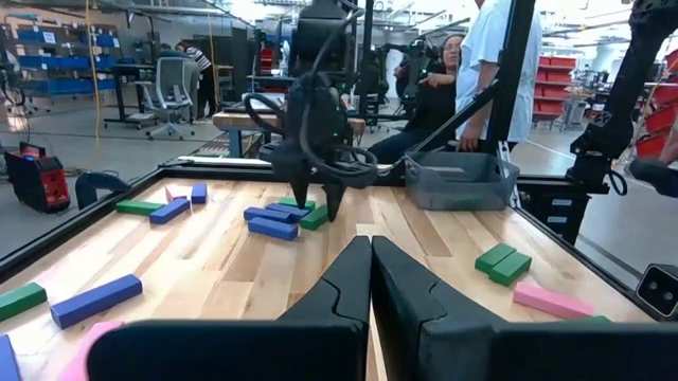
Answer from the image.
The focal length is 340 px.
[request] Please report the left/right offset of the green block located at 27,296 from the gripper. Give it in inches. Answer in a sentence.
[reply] Relative to the jaws, the side-to-side position of the green block located at 27,296 is 13.0 inches left.
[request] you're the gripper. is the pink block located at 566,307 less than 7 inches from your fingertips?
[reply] no
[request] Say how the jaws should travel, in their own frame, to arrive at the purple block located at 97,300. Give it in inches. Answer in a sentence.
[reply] Expressed in the hand's own frame, the displacement to the purple block located at 97,300 is 10.1 inches left, 6.4 inches down and 7.4 inches forward.
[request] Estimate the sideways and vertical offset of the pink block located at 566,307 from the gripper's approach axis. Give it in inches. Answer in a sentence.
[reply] The sideways and vertical offset from the gripper's axis to the pink block located at 566,307 is 9.2 inches right and 7.4 inches down.
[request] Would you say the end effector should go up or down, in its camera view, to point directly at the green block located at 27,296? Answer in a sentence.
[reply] Per the wrist feed, pointing the jaws at the green block located at 27,296 needs a move down.
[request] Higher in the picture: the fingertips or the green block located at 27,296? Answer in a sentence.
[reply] In the picture, the fingertips appear higher than the green block located at 27,296.
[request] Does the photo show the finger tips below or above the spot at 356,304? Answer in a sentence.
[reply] The finger tips appear above the spot at 356,304 in the photo.
